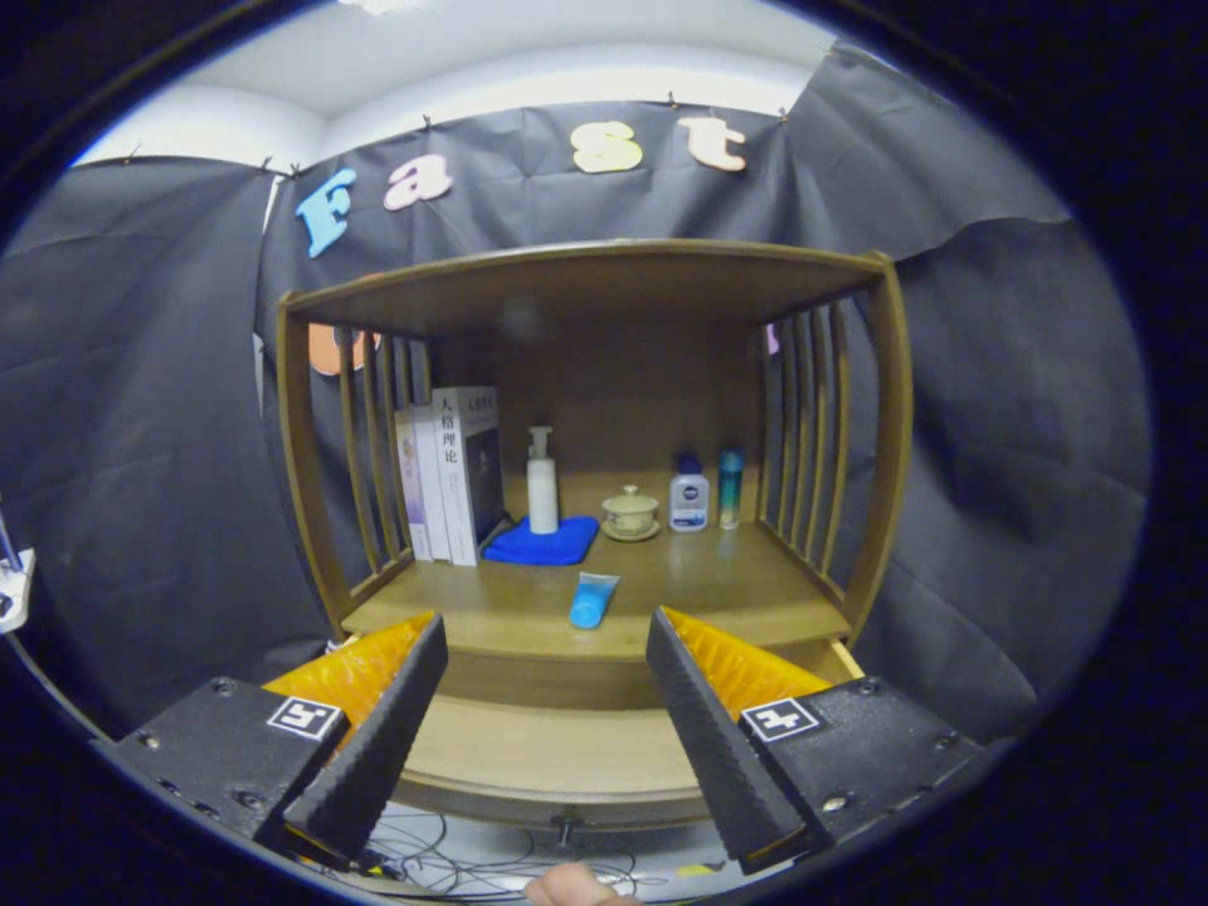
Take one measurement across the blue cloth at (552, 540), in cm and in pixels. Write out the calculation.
Actual size: about 13.8 cm
Edge pixels: (492, 540), (593, 540)
Apparent size = 593 - 492 = 101 px
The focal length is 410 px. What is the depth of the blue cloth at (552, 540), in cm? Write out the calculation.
Distance = focal length * actual size / apparent size = 410 * 13.8 / 101 = 56.0 cm
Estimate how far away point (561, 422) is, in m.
0.606
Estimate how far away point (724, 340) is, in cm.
55.4
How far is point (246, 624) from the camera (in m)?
0.817
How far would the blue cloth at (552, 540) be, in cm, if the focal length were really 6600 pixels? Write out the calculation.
Distance = focal length * actual size / apparent size = 6600 * 13.8 / 101 = 901.8 cm
